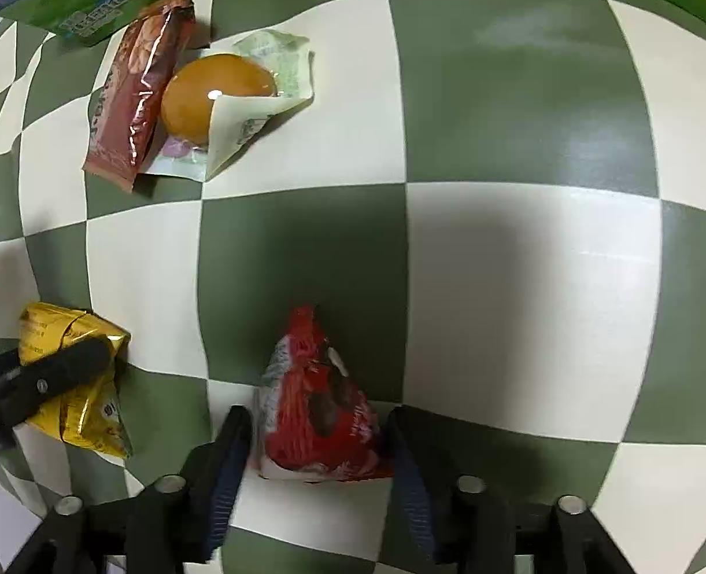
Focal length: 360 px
Tell me the distance from the camera to the surface at [480, 474]. Round it.
About 4 in.
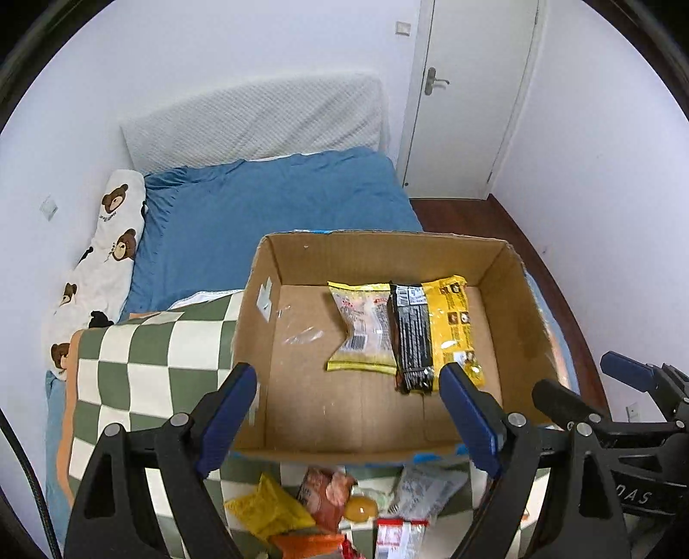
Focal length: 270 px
Tell me the distance from the camera to the surface at [452, 103]. Round it.
About 49 in.
